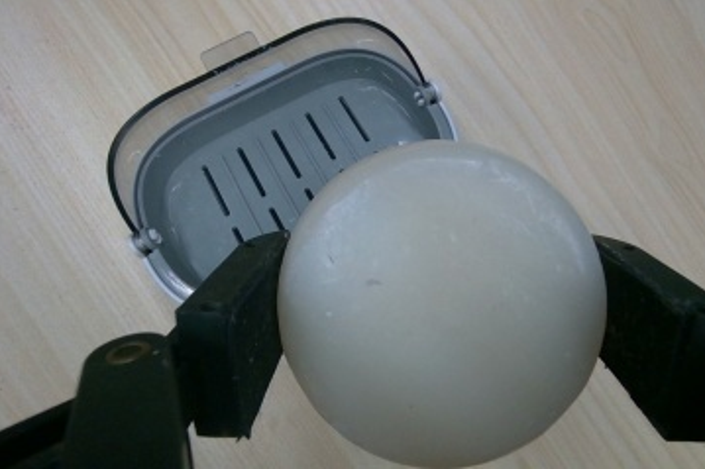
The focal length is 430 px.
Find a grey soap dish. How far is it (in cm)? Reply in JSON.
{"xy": [232, 148], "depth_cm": 17.6}
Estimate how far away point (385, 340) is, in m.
0.076
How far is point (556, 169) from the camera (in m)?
0.227
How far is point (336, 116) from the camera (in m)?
0.179
